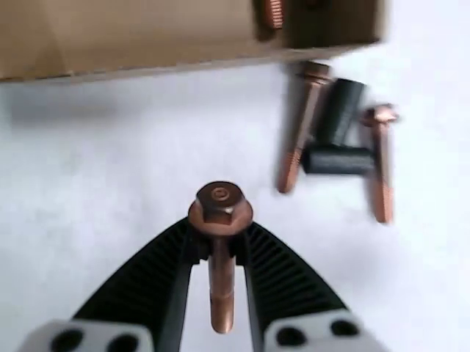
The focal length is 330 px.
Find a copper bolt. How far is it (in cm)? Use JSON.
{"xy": [316, 73], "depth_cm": 16.9}
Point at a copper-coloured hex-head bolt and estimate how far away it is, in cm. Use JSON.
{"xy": [377, 119], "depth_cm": 17.7}
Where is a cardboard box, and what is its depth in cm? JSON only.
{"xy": [51, 38], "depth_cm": 16.8}
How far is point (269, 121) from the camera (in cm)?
18.9
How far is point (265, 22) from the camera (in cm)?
17.2
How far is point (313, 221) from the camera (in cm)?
20.7
